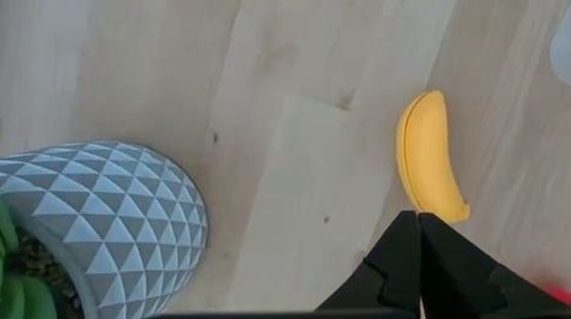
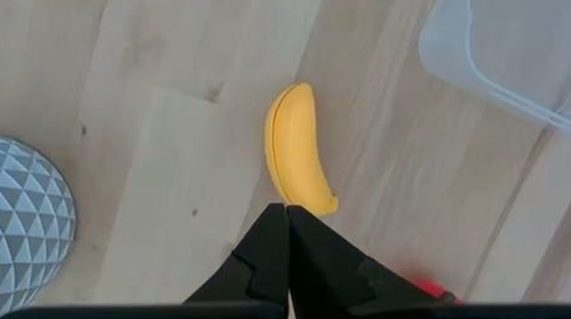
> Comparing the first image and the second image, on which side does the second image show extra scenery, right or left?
right
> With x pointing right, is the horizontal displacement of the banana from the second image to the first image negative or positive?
positive
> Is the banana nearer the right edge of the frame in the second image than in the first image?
no
